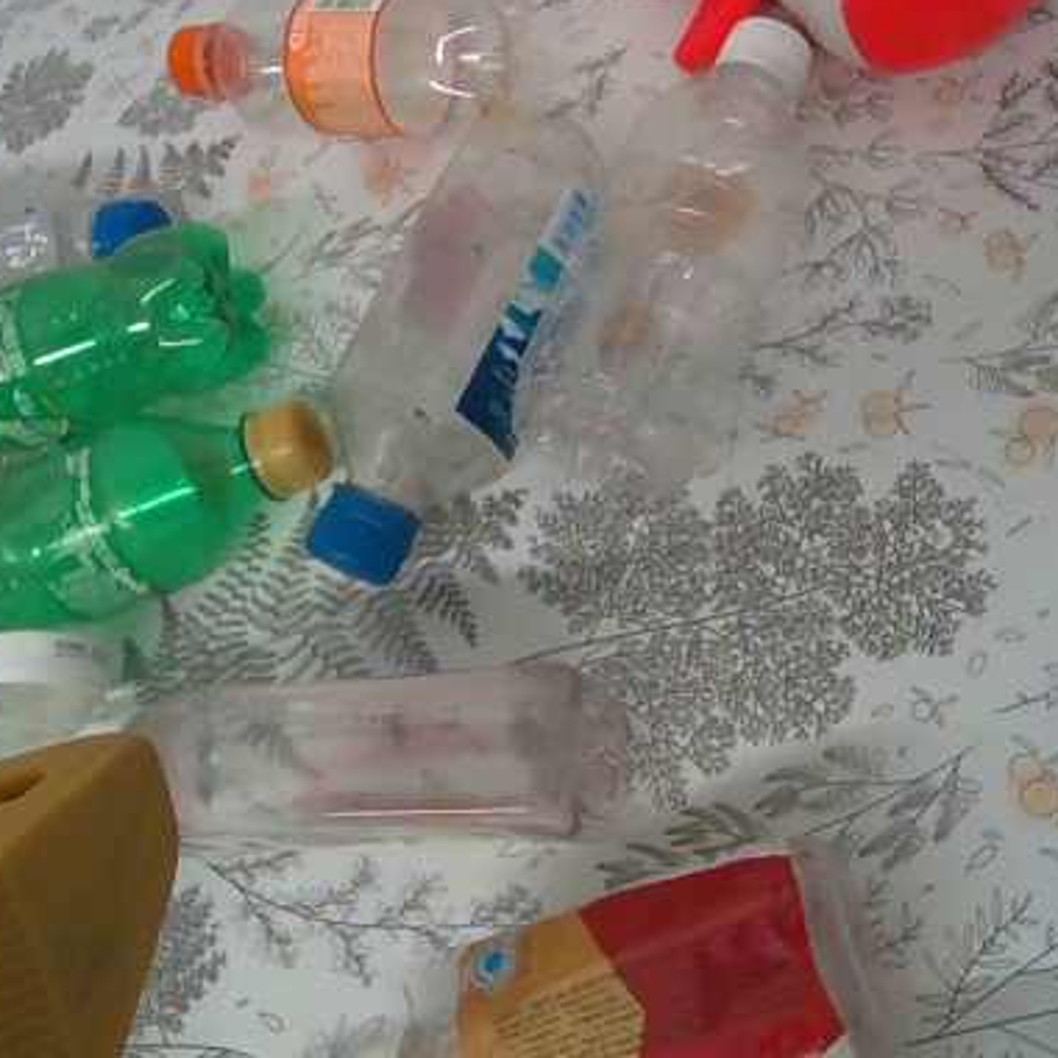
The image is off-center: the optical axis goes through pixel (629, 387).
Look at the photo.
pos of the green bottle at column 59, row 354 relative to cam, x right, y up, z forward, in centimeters (-20.0, 1.1, 38.3)
